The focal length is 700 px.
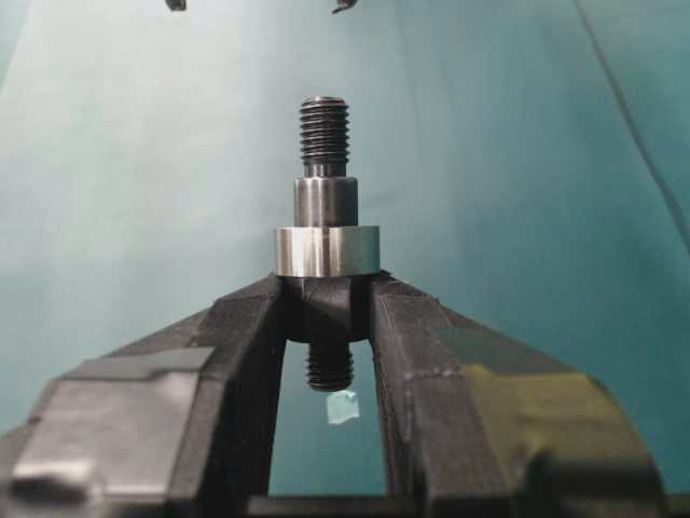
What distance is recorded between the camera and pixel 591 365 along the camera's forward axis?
0.264m

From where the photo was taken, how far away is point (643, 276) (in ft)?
0.934

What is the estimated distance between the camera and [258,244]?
1.022 ft

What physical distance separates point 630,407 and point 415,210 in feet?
0.398

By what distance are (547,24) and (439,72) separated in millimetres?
71

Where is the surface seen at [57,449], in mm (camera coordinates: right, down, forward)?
(-32, 20, 78)

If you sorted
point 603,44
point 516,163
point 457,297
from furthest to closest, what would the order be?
point 603,44
point 516,163
point 457,297

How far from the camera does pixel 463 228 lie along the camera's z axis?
307 mm

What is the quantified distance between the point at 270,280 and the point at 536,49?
287 millimetres

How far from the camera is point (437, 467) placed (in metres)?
0.076

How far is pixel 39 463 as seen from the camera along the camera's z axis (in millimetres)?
78

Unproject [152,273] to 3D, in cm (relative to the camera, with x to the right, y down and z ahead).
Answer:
(-8.2, 0.2, 30.7)

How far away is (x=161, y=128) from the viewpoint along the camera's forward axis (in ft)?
1.188

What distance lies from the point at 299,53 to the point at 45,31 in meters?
0.160

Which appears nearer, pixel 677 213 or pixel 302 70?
pixel 677 213

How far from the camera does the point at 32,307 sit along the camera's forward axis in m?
0.302

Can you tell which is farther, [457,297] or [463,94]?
[463,94]

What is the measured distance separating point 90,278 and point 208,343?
0.224 m

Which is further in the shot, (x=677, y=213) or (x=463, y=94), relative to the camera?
(x=463, y=94)

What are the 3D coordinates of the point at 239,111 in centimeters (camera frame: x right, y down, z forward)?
(-5.2, -8.2, 36.5)

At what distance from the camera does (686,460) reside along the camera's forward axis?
24.0 centimetres

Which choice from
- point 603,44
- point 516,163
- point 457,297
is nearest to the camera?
point 457,297

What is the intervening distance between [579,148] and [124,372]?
11.24 inches
